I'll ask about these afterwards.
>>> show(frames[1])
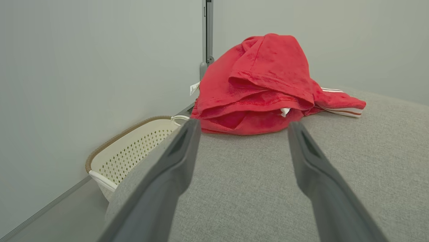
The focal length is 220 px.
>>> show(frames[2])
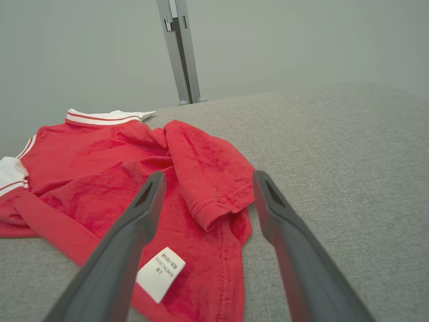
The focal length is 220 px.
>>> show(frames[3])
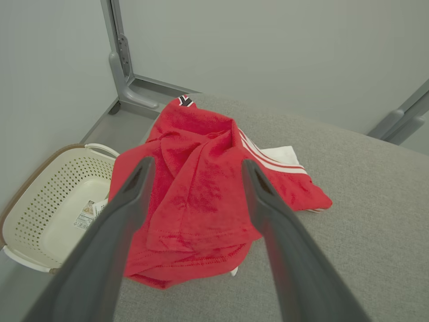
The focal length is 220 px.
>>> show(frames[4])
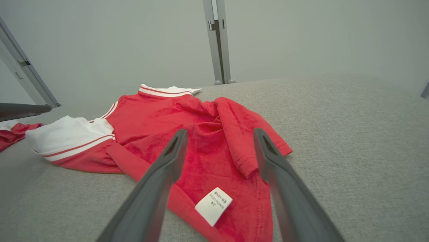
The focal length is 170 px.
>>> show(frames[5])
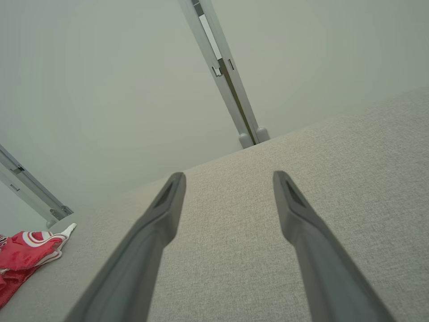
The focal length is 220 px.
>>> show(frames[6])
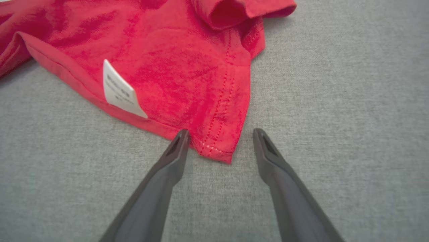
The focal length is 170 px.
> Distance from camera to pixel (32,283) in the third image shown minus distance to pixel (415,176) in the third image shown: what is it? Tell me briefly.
Roughly 7 centimetres farther from the camera.
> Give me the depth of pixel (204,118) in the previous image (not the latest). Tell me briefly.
Roughly 83 centimetres.
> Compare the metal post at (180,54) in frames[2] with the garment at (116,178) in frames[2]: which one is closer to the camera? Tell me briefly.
The garment, it seems.
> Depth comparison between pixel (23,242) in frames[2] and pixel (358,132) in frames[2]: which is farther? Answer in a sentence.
I think pixel (358,132) in frames[2].
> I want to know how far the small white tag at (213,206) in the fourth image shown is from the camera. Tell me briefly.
Somewhere near 16 centimetres.
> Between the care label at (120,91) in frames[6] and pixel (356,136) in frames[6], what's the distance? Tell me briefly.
About 13 centimetres.
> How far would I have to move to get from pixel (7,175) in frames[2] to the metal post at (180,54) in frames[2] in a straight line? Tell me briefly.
Approximately 63 centimetres.
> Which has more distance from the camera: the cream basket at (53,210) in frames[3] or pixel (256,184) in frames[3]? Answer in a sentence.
The cream basket at (53,210) in frames[3] is deeper.
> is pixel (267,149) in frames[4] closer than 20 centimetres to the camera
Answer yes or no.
yes
